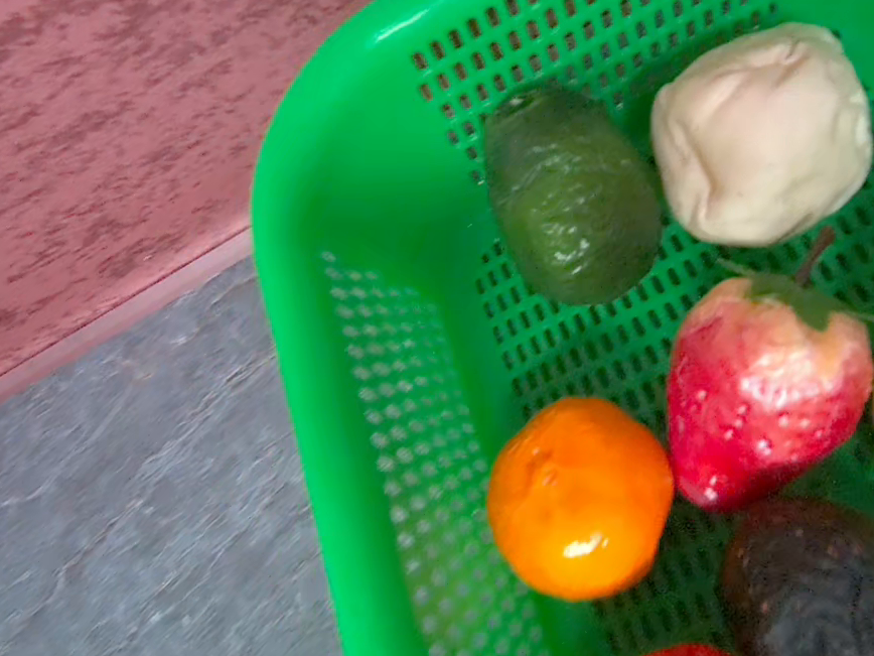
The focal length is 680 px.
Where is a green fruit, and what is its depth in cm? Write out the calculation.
Location: (572, 184)
Endpoints: (538, 88), (610, 299)
Apparent size = √((610 − 538)² + (299 − 88)²) = 223 px
Actual size ≈ 7.5 cm
Distance from the camera = focal length × actual size ÷ apparent size = 680 × 7.5 ÷ 223 = 22.9 cm
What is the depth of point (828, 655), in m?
0.170
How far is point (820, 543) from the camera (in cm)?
17.7
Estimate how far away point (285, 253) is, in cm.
22.2
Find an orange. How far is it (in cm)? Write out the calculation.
Location: (578, 487)
Endpoints: (493, 471), (663, 525)
Apparent size = √((663 − 493)² + (525 − 471)²) = 178 px
Actual size ≈ 5.6 cm
Distance from the camera = focal length × actual size ÷ apparent size = 680 × 5.6 ÷ 178 = 21.4 cm
